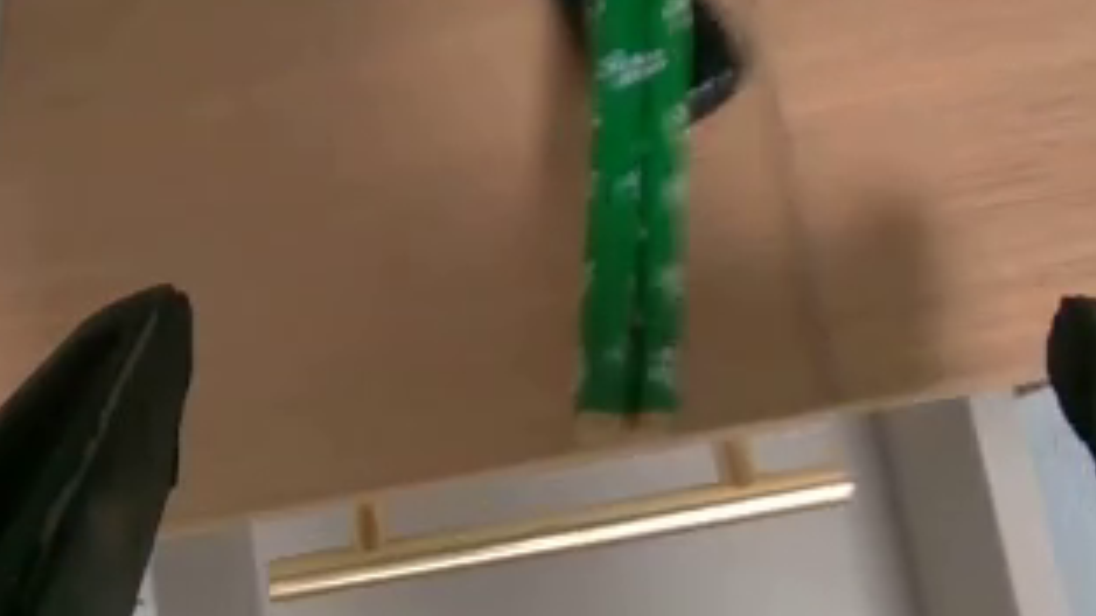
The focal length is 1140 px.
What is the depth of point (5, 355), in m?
0.16
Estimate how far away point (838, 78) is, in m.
0.15
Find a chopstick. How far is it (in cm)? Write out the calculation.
Location: (639, 5)
Edges: (592, 77), (686, 80)
Span in pixels = √((686 − 592)² + (80 − 77)²) = 94 px
True span ≈ 1.1 cm
Depth = focal length × true span / span in pixels = 1140 × 1.1 / 94 = 13.3 cm
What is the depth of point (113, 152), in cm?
16.4
